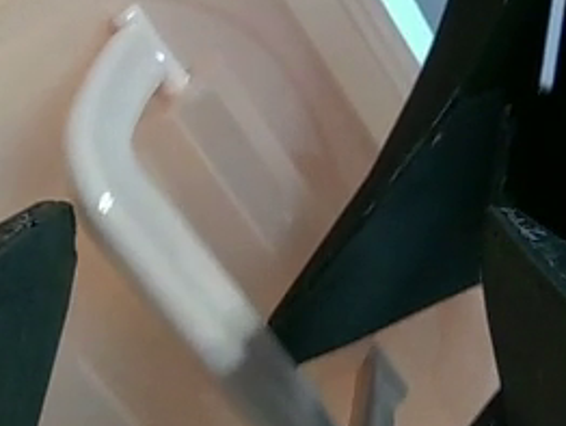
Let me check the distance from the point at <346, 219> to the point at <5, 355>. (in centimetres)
8.4 centimetres

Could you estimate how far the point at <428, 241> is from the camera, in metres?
0.196 metres

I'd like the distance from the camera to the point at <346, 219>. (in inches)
7.2 inches

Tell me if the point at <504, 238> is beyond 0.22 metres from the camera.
No

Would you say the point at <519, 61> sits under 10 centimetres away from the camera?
No

